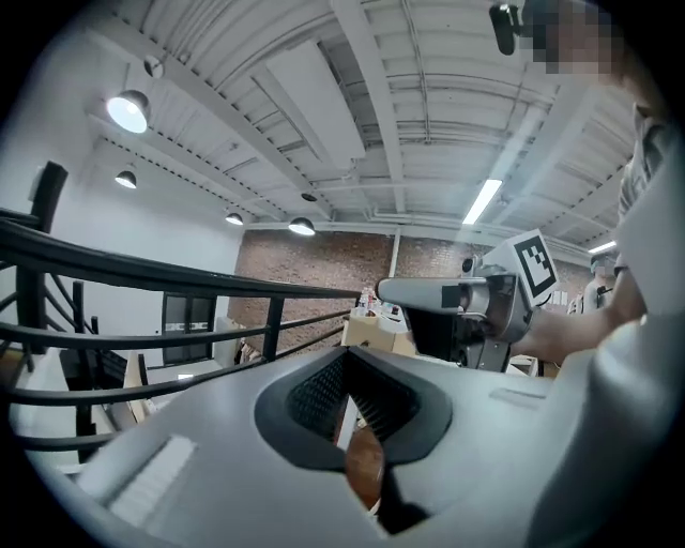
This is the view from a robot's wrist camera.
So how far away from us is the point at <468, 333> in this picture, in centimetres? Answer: 14.3 centimetres.
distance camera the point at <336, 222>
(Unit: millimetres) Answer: 4194 millimetres.
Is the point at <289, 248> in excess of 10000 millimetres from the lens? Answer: No.
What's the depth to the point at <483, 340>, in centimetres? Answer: 12.3 centimetres.
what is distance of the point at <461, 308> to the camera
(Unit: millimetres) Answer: 116 millimetres.
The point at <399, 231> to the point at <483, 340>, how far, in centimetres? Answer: 377.2 centimetres.
